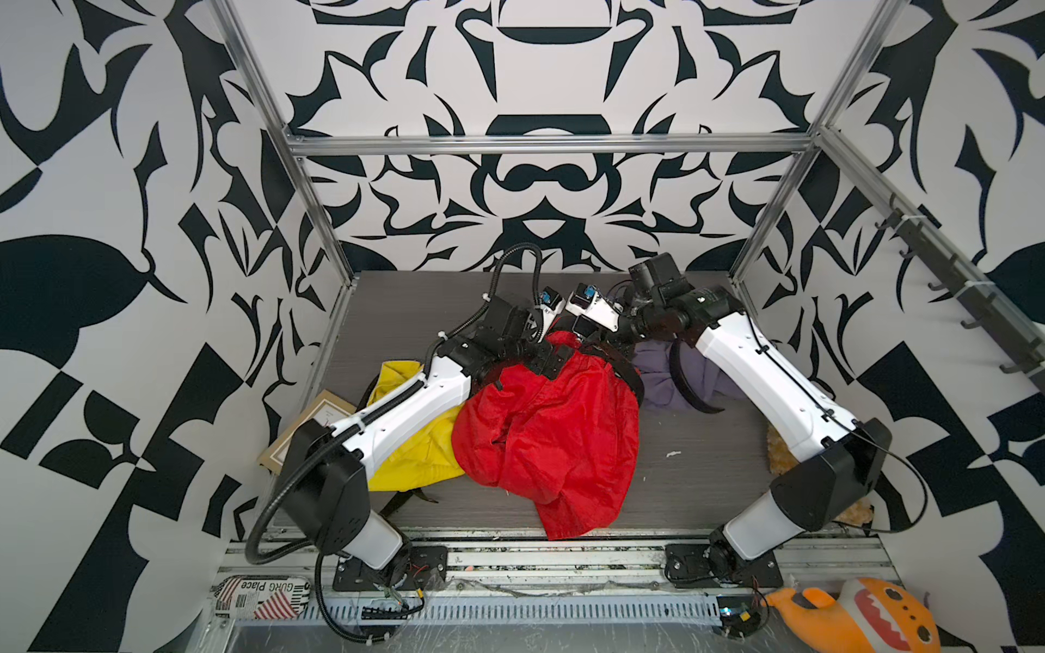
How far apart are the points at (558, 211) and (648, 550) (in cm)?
81.3
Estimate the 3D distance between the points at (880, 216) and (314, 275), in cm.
126.1
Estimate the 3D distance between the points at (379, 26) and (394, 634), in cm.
108.1
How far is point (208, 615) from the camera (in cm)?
71.3
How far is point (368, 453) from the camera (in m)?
0.443
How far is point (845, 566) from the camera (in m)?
0.771
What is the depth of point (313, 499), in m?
0.449
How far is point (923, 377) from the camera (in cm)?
69.3
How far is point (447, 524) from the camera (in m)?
0.811
